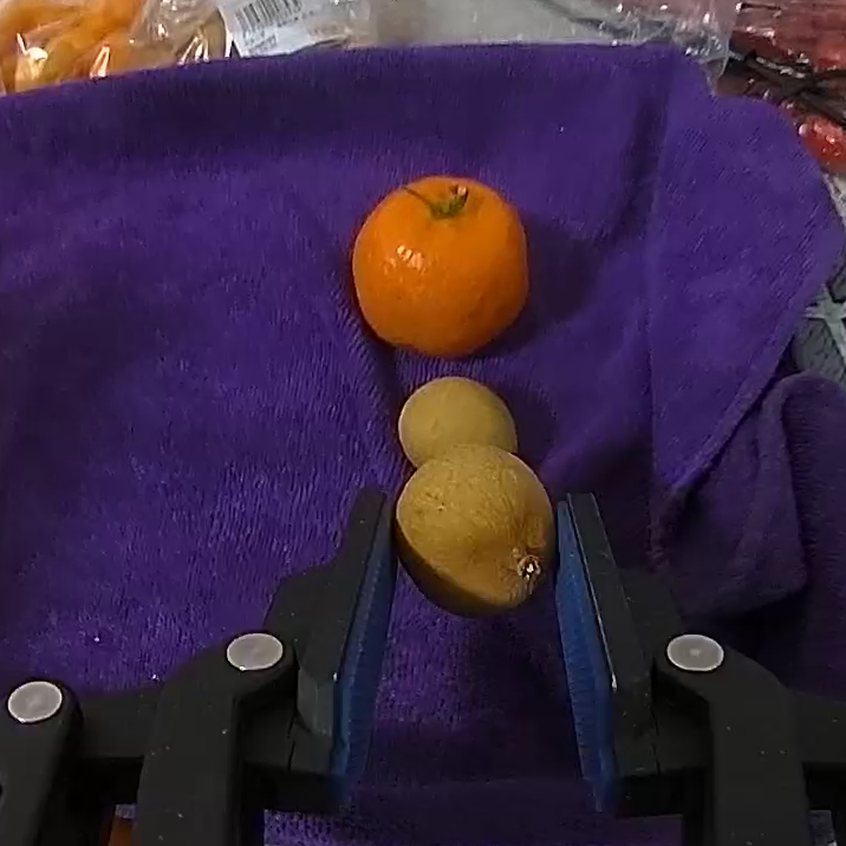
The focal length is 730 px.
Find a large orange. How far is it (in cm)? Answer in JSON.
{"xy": [437, 265], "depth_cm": 16.0}
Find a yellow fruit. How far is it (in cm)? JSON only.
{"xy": [470, 515], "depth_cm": 10.8}
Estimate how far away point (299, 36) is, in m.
0.24
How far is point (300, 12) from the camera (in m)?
0.23
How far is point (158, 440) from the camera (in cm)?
16.9
